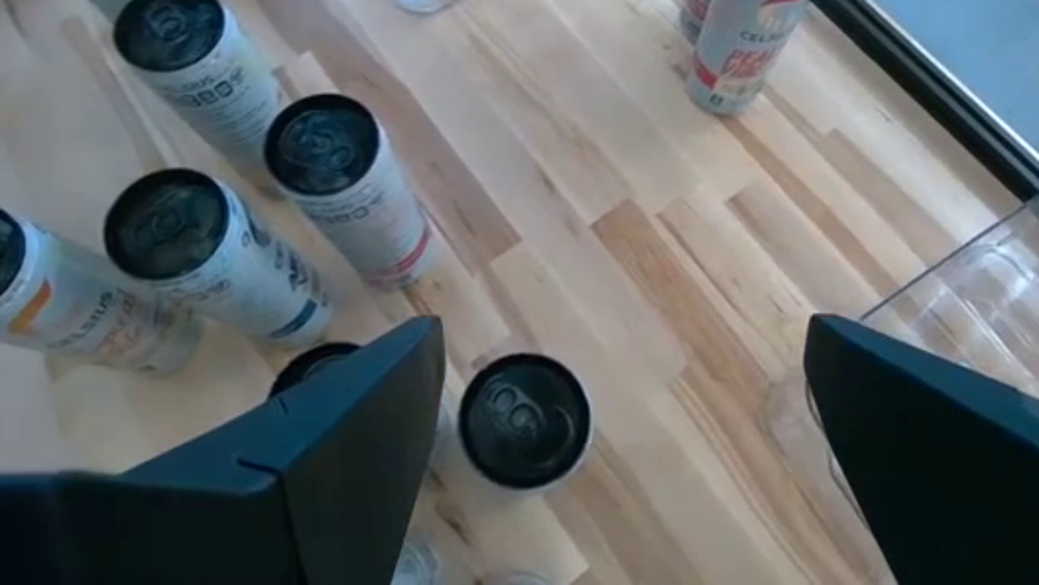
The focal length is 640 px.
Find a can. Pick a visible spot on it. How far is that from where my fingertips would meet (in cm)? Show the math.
Where the fingertips would meet: at (633, 338), depth ≈ 10.9 cm
Can: at (526, 418), depth ≈ 26.6 cm
Forward = object depth - fingertip depth = 26.6 - 10.9 = 15.7 cm
Right of the fingertips ≈ -3.0 cm
Down from the fingertips ≈ 6.0 cm
Total distance = sqrt(forward^2 + right^2 + down^2) = sqrt(15.7^2 + (-3.0)^2 + 6.0^2) = 17.1 cm
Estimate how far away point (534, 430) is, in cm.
26.3
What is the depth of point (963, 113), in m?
0.487
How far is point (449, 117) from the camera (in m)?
0.485
